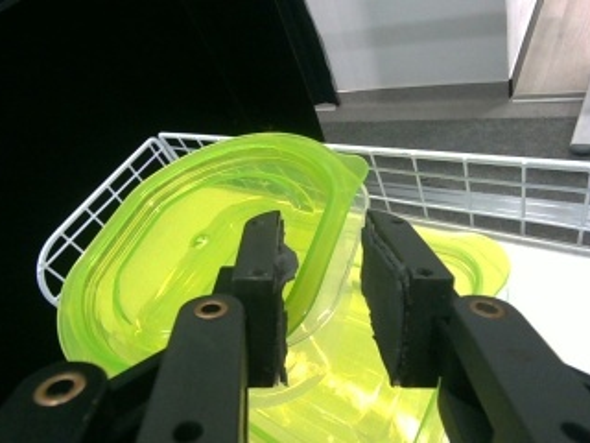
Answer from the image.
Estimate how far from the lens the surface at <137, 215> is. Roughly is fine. 7 inches
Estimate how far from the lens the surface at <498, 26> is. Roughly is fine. 56 inches
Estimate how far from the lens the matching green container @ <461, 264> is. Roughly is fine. 6 inches
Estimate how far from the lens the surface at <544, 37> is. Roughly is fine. 66 inches
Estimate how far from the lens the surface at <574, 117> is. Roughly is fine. 52 inches
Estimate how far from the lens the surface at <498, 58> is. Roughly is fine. 59 inches
